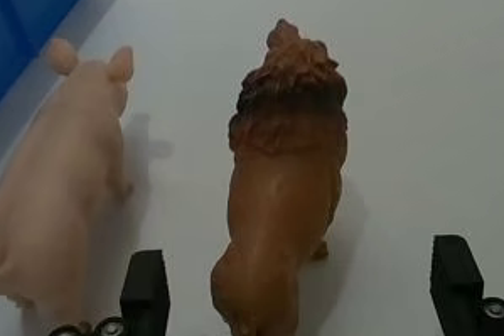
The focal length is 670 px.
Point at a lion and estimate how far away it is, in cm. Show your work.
Pixel: (284, 176)
Edges: (228, 214), (329, 226)
Span in the image = √((329 − 228)² + (226 − 214)²) = 102 px
Actual span ≈ 2.6 cm
Distance from the camera = focal length × actual span ÷ span in the image = 670 × 2.6 ÷ 102 = 17.1 cm
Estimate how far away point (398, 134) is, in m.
0.255
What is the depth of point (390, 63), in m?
0.281
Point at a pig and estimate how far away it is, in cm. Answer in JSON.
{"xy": [58, 195], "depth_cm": 18.1}
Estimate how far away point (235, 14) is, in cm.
30.6
